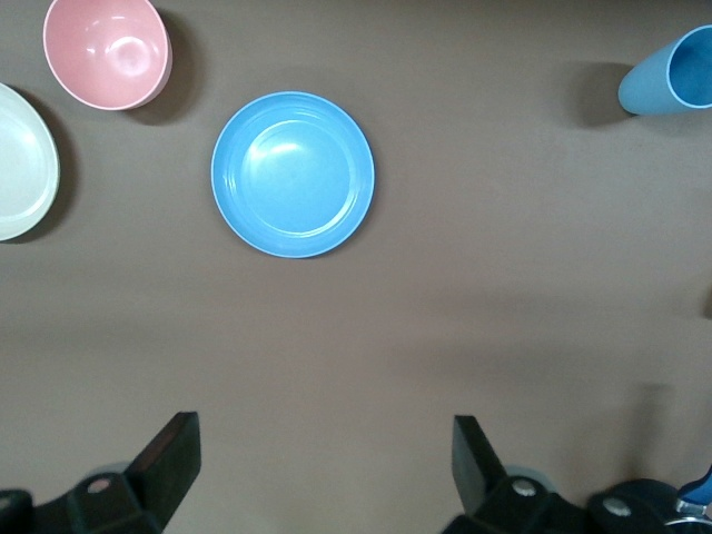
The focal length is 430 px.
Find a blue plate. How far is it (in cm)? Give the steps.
Position in the image: (294, 174)
Endpoints: (293, 91), (293, 258)
Apparent span = 258 - 91 = 167 px
Actual span ≈ 20.2 cm
Distance from the camera = focal length * actual span / apparent span = 430 * 20.2 / 167 = 52.0 cm
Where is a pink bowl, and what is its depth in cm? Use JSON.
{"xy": [106, 52], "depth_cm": 50.5}
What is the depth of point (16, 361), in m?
0.587
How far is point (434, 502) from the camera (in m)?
0.624
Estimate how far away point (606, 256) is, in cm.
56.2
